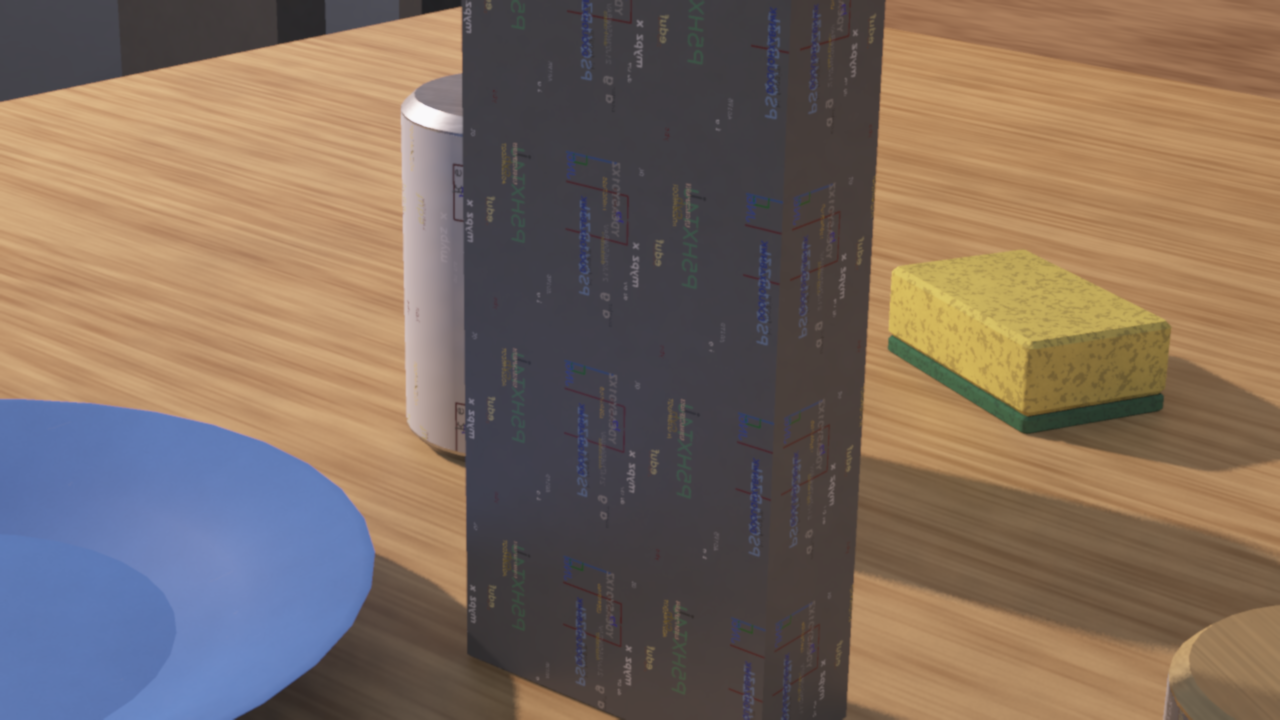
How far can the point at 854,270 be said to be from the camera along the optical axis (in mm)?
526

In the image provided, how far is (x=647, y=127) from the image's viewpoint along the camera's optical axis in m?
0.514

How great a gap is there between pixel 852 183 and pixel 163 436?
0.254 metres

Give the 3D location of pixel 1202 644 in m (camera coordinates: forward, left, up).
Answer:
(0.537, -0.130, -0.066)

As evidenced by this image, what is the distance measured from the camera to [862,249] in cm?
52.6

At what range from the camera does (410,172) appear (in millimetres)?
700

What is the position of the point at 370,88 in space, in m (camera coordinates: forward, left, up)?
(1.169, 0.136, 0.137)

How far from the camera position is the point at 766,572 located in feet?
1.728

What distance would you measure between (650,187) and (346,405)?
26.9 centimetres

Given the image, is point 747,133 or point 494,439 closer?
point 747,133

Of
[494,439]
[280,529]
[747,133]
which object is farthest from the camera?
[280,529]

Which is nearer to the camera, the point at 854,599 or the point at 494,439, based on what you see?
the point at 494,439

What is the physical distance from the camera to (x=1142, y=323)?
0.757 meters

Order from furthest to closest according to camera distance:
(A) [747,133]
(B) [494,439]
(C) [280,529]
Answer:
1. (C) [280,529]
2. (B) [494,439]
3. (A) [747,133]

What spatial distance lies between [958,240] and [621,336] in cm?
43.3

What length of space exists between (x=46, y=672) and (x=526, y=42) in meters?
0.200

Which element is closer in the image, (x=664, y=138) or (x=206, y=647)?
(x=664, y=138)

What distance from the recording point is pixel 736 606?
1.756 ft

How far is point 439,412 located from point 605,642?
0.167m

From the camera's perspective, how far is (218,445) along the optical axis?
670 mm

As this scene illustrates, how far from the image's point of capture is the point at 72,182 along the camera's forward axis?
1.002 m

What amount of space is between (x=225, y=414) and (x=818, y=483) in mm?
280

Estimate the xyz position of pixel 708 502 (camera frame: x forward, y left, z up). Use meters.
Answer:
(0.532, -0.016, -0.033)
